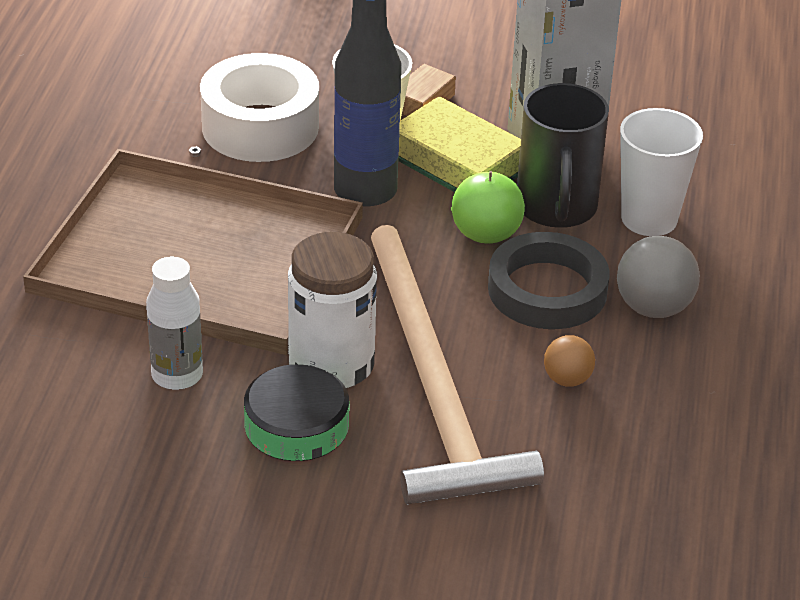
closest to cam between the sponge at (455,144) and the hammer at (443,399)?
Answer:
The hammer.
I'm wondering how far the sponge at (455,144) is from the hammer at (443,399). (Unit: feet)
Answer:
1.1 feet.
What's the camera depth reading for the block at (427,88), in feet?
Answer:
6.4 feet.
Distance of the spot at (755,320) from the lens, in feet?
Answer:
5.7 feet.
